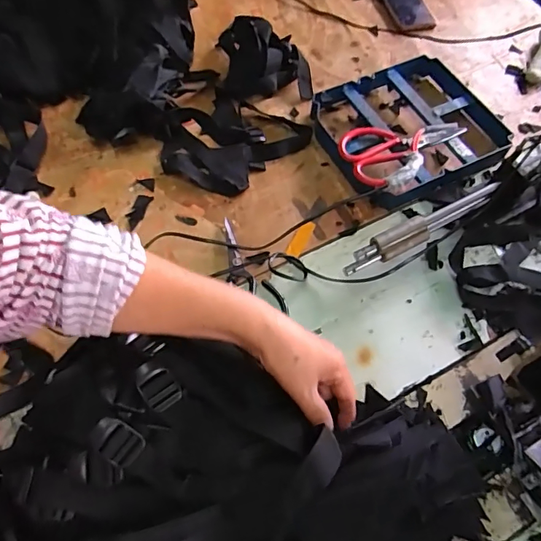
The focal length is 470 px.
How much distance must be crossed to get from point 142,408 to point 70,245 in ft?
0.474

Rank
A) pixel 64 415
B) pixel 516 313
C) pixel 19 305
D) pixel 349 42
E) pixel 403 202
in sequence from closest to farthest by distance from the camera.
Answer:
pixel 19 305
pixel 64 415
pixel 516 313
pixel 403 202
pixel 349 42

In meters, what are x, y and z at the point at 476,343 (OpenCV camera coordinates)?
(0.261, 0.093, 0.588)

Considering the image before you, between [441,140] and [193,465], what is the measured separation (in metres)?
0.588

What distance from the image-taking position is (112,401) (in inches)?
14.69

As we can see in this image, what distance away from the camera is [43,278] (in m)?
0.317

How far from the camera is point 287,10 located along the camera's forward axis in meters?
0.928

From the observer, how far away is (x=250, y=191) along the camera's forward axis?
0.693 m

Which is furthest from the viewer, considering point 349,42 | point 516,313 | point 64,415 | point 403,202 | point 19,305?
point 349,42

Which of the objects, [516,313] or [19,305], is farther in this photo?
[516,313]

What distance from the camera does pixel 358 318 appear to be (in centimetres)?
59.6

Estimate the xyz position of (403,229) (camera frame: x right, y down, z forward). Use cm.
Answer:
(16.8, -5.0, 59.5)

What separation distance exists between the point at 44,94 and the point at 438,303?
2.195 ft

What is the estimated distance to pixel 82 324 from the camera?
34.3cm

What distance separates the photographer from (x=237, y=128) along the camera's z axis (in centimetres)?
72.2

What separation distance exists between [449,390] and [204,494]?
0.328m

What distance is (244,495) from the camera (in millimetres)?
374

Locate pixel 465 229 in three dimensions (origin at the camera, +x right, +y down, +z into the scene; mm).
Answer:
(272, -56, 658)

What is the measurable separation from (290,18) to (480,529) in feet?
2.897

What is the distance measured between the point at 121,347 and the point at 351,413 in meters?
0.224

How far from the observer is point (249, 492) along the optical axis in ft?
1.232

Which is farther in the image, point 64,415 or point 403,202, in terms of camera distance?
point 403,202

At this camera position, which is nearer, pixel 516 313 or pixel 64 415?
pixel 64 415
